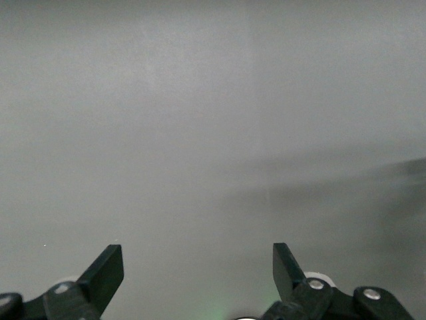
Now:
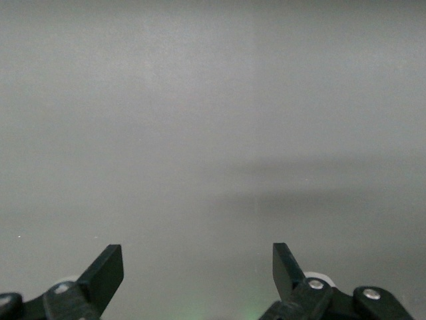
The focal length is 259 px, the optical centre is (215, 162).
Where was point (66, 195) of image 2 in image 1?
[83, 202]
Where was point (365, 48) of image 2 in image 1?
[360, 28]
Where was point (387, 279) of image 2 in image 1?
[407, 257]
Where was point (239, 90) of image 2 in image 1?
[239, 83]
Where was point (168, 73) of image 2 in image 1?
[169, 74]
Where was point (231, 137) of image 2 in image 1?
[236, 129]
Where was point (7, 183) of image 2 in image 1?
[28, 196]
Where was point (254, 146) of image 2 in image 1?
[260, 136]
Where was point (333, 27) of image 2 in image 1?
[326, 10]
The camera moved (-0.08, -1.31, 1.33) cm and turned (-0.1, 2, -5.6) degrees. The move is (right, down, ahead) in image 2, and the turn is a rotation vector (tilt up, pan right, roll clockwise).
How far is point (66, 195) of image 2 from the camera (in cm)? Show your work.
Match in image 1: (83, 202)
Lens distortion: small
Without the rotation = (83, 202) rotated by (0.1, -2, 5.6) degrees = (68, 189)
Disparity in y = 189 - 195 = -6 px, too small to triangulate
Depth ≈ 58.5 cm
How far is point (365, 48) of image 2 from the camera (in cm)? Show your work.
Match in image 1: (360, 28)
Lens distortion: small
Without the rotation = (360, 28) rotated by (0.1, -2, 5.6) degrees = (361, 44)
Disparity in x = 361 - 365 = -4 px, too small to triangulate
Depth ≈ 49.6 cm
